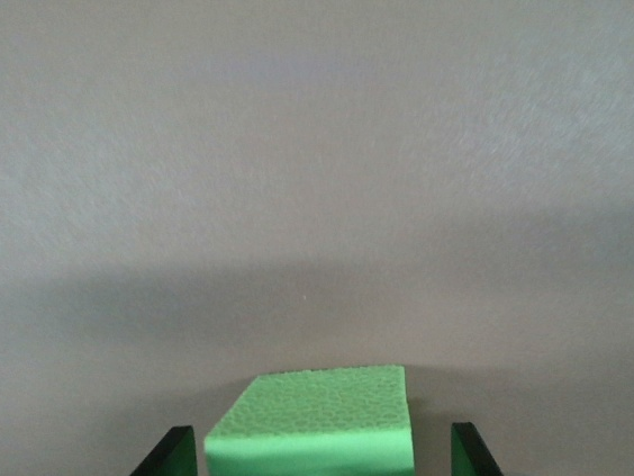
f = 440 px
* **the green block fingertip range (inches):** 1.7
